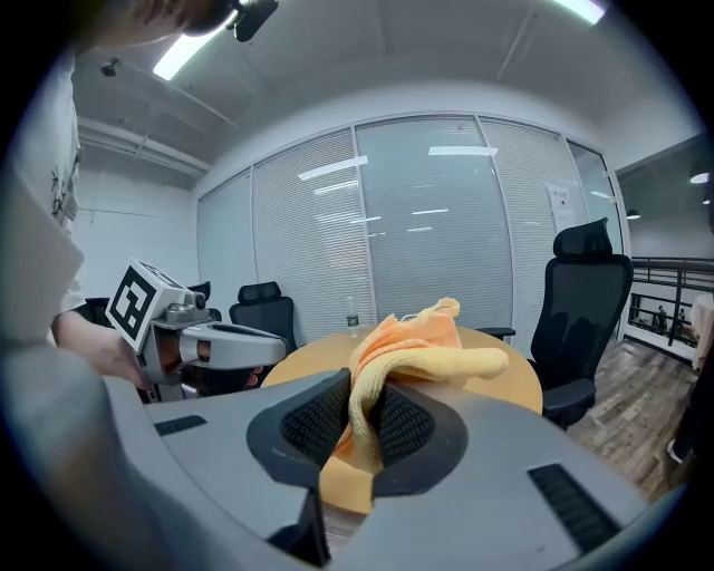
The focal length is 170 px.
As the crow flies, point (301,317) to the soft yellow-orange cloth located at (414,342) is 1.45 m.
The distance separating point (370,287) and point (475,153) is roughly 1.45 m.
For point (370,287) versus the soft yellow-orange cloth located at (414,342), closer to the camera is the soft yellow-orange cloth located at (414,342).
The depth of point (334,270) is 1.33 m.
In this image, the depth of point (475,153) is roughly 1.03 m.
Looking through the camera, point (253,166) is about 1.42 m away.
